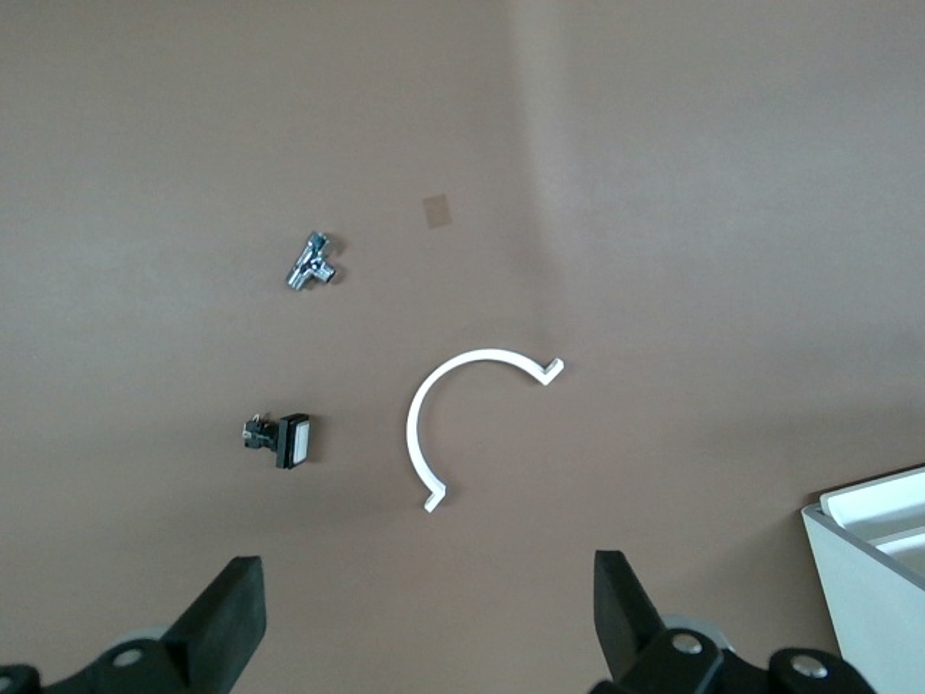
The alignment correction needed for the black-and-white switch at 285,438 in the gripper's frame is 16.8 centimeters left and 5.5 centimeters down.
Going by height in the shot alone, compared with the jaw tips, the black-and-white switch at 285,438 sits higher.
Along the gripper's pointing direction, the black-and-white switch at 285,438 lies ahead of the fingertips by 37.9 centimeters.
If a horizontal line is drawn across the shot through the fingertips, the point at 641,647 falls below it.
